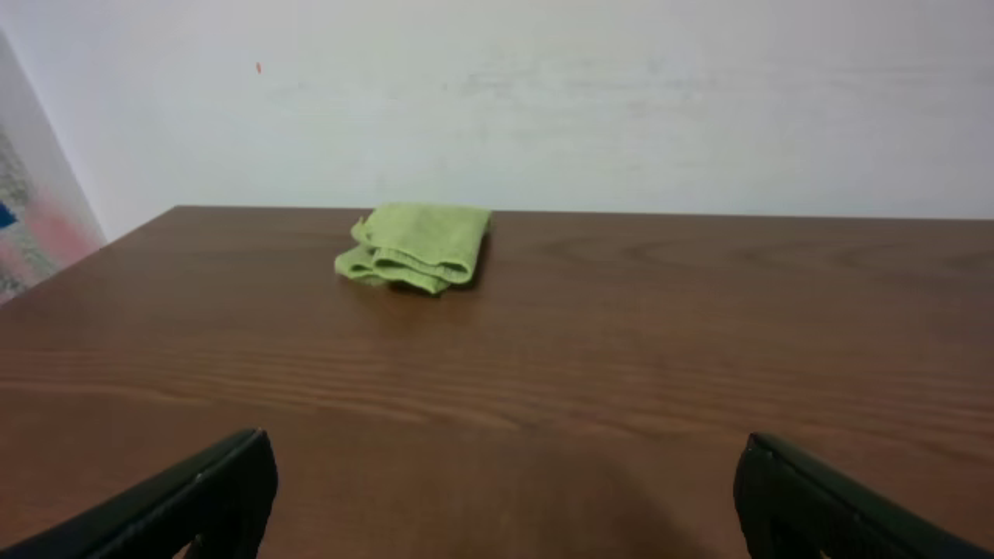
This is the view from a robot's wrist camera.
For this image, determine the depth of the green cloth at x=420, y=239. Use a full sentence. The distance between the lens and the green cloth at x=420, y=239 is 48.2 cm.
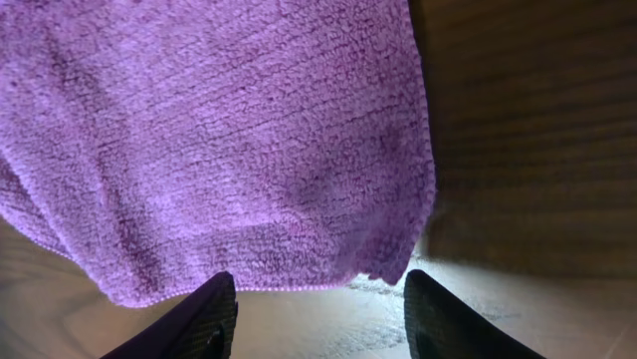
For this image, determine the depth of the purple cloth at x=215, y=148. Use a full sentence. The distance between the lens and the purple cloth at x=215, y=148 is 12.5 cm.
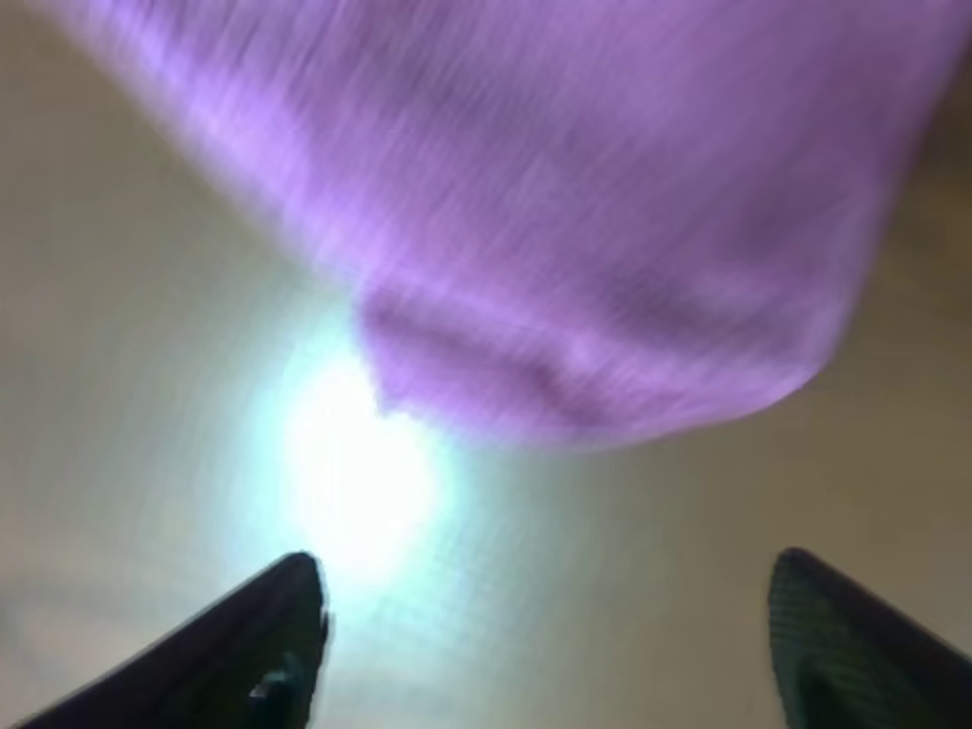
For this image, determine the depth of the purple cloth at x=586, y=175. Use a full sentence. The distance between the lens and the purple cloth at x=586, y=175 is 17.2 cm.
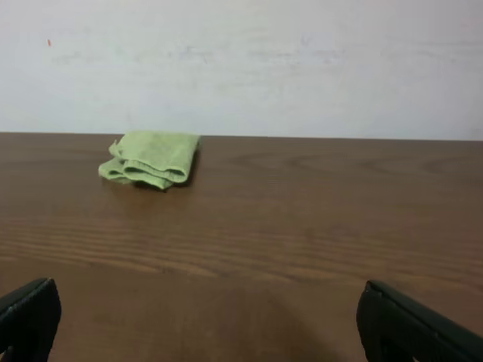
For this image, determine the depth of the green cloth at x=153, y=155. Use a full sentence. The distance between the lens and the green cloth at x=153, y=155 is 48.0 cm.
